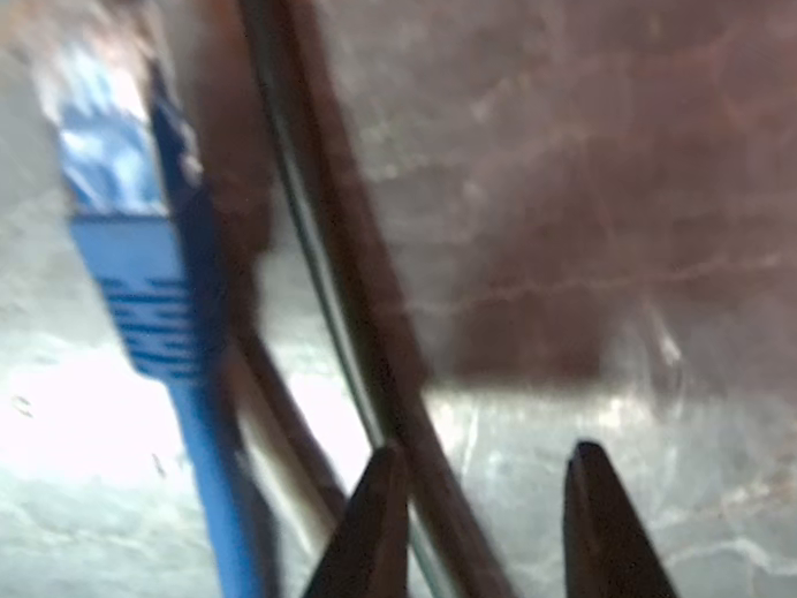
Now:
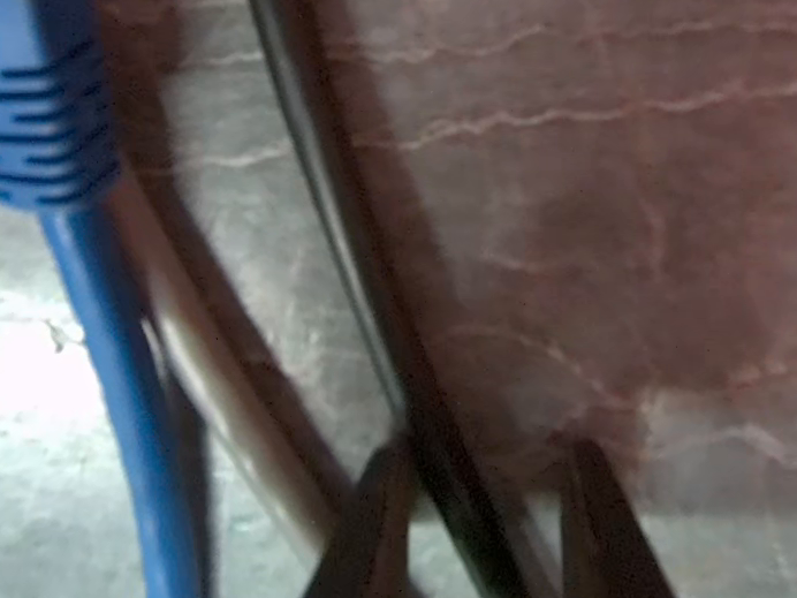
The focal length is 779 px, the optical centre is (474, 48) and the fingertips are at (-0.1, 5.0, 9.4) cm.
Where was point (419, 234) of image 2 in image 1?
[461, 380]
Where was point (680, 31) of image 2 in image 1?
[674, 217]
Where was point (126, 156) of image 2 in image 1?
[229, 324]
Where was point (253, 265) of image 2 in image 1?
[324, 405]
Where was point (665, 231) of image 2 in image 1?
[664, 376]
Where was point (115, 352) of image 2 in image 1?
[219, 487]
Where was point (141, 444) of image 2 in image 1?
[235, 559]
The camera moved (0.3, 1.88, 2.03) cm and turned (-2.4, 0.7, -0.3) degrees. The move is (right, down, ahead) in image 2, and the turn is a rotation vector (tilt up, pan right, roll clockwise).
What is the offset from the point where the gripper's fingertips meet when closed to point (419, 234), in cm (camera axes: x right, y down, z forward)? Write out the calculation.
Match in image 1: (461, 380)
Lens distortion: small, but non-square pixels can throw off triangulation
Depth by eye ≈ 9.0 cm
Right of the camera ≈ -0.6 cm
Down from the camera ≈ 2.0 cm
Offset = (right, down, depth) - fingertips = (-0.6, 2.0, 9.0) - (-0.1, 5.0, 9.4) = (-0.5, -3.0, -0.4) cm
Between the fingers? no
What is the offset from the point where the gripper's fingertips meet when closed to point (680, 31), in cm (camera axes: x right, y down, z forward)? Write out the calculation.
Match in image 1: (674, 217)
Lens distortion: small, but non-square pixels can throw off triangulation
Depth by eye ≈ 8.6 cm
Right of the camera = (x - centre x) · depth / focal length = (680 - 474) · 8.6 / 779 = 2.3 cm
Down from the camera = (y - centre y) · depth / focal length = (31 - 48) · 8.6 / 779 = -0.2 cm
Offset = (right, down, depth) - fingertips = (2.3, -0.2, 8.6) - (-0.1, 5.0, 9.4) = (2.4, -5.2, -0.8) cm
Between the fingers? no
